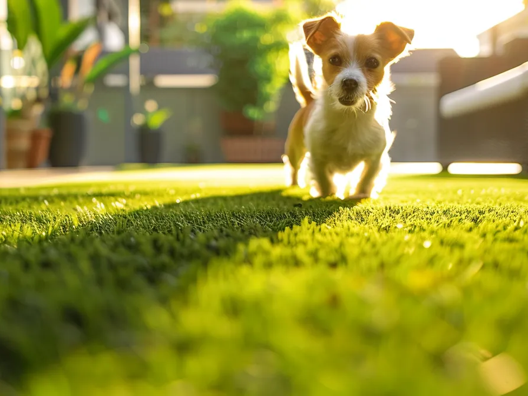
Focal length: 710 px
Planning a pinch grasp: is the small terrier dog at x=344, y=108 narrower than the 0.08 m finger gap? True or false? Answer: False.
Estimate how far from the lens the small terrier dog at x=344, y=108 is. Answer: That's 1.37 m.
